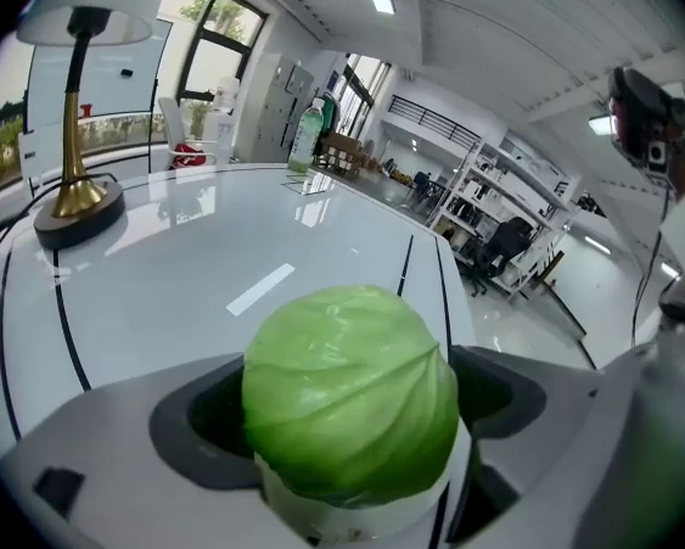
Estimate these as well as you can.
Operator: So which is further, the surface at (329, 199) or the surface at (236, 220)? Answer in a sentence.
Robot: The surface at (329, 199) is deeper.
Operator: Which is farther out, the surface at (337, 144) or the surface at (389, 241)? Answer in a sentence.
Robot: That's the surface at (337, 144).
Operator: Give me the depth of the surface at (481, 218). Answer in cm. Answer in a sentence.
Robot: It's 243.7 cm away.
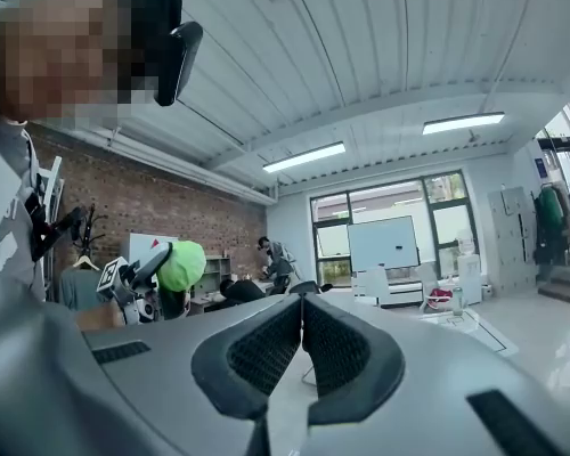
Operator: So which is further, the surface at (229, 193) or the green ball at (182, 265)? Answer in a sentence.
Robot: The surface at (229, 193) is deeper.
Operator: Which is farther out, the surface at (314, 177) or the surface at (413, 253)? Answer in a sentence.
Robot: That's the surface at (314, 177).
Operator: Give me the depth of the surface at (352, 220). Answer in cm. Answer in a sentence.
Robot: It's 355.5 cm away.
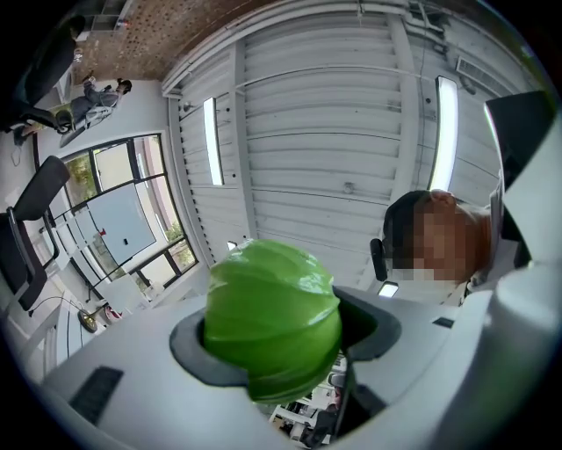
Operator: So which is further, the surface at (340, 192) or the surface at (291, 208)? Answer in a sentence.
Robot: The surface at (291, 208) is deeper.
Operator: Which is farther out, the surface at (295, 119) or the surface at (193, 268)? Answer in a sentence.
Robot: That's the surface at (193, 268).
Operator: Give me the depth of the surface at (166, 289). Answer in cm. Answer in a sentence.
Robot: It's 249.1 cm away.
